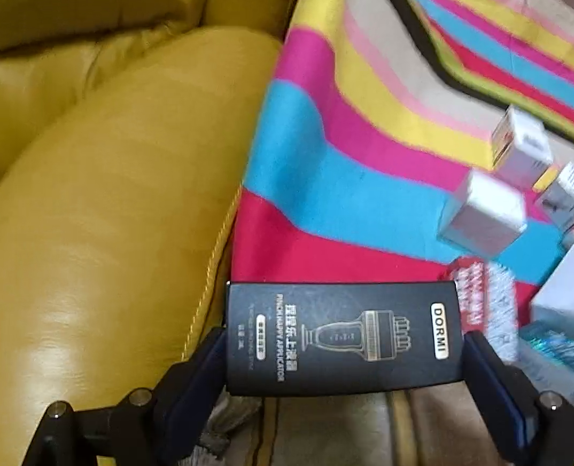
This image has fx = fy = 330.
Identify the one closer to the camera: the black DORMI applicator box @ x=343, y=339 or the striped cloth @ x=343, y=133.
the black DORMI applicator box

between the spot at pixel x=377, y=52 and the yellow leather armchair @ x=76, y=208 which is further from camera
the spot at pixel x=377, y=52

is the spot at pixel x=130, y=307 more distant from the lens than the spot at pixel x=545, y=229
Answer yes or no.
no

Estimate depth: the spot at pixel x=436, y=429.
113 millimetres

